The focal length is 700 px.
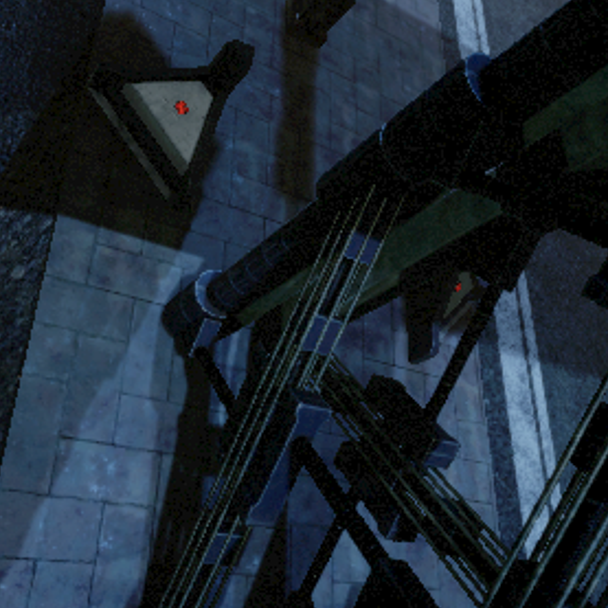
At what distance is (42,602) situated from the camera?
16.3 ft

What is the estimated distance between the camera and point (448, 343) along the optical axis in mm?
8159

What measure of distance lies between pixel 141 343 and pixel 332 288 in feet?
7.75

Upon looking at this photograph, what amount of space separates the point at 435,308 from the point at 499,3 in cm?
727

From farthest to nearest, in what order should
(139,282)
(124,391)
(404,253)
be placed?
1. (139,282)
2. (124,391)
3. (404,253)

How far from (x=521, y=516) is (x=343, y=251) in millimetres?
5017

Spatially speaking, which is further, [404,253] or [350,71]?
[350,71]

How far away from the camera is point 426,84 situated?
979 cm

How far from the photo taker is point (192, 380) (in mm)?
6153

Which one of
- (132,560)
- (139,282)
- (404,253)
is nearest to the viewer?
(404,253)

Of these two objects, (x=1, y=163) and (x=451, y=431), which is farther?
(x=451, y=431)

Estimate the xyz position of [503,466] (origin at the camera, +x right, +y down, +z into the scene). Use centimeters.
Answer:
(219, 173, 797)

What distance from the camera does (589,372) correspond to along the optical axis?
951 cm

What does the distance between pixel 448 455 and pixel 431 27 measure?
781 cm

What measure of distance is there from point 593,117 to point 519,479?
5217 millimetres

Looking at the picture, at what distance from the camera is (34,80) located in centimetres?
693

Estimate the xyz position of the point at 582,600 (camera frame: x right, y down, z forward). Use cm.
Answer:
(94, 98, 250)

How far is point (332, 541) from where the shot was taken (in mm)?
5377

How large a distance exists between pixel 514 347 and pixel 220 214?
416 cm

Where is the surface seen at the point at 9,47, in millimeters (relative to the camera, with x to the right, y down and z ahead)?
(-3107, -2731, 7128)

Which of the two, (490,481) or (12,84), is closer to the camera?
(12,84)

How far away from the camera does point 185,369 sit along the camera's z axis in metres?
6.15

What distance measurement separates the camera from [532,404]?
28.2 ft
